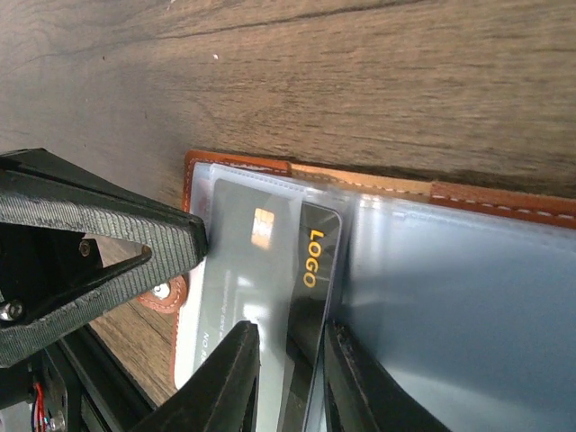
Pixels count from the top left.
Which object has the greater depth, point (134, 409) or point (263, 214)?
point (134, 409)
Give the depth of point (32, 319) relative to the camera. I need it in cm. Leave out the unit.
11.5
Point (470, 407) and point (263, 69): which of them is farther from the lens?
point (263, 69)
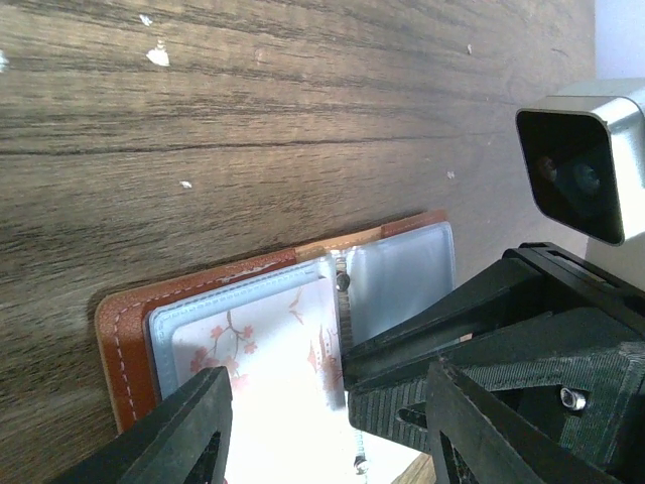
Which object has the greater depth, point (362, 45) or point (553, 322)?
point (362, 45)
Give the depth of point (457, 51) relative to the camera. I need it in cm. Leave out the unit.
21.4
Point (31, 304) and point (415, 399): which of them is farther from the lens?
point (415, 399)
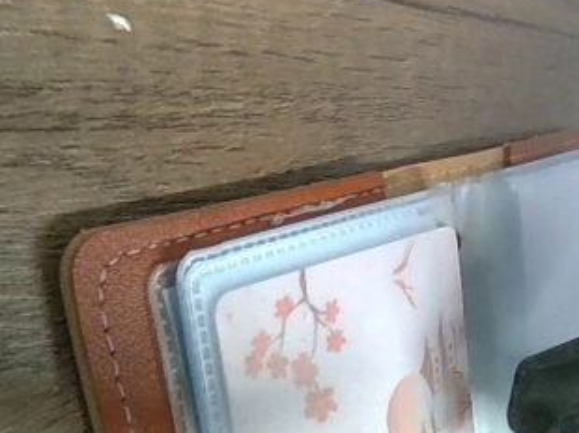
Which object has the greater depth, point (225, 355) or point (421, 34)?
point (421, 34)
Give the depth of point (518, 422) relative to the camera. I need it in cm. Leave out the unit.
13.0
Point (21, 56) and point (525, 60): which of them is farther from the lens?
point (525, 60)
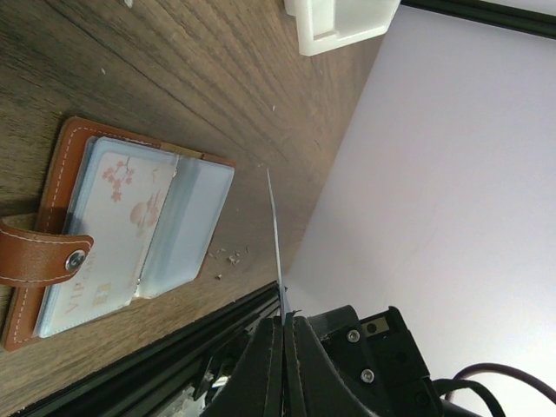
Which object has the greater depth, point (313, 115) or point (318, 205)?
point (318, 205)
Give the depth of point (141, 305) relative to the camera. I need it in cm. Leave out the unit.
23.8
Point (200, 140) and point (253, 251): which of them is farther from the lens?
point (253, 251)
